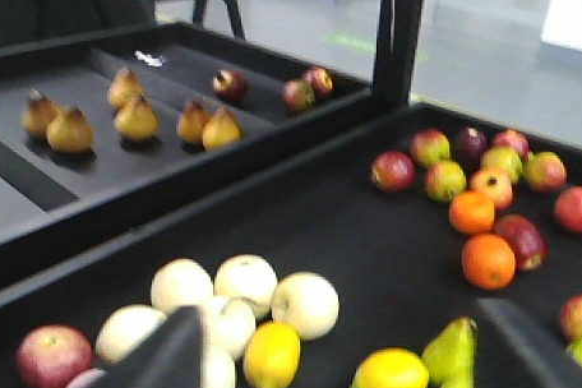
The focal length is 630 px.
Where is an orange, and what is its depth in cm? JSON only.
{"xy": [488, 257], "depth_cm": 89.5}
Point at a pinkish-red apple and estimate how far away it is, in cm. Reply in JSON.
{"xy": [54, 352], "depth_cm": 66.1}
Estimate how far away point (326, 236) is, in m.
1.02
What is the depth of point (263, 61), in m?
1.64
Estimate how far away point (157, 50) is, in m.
1.76
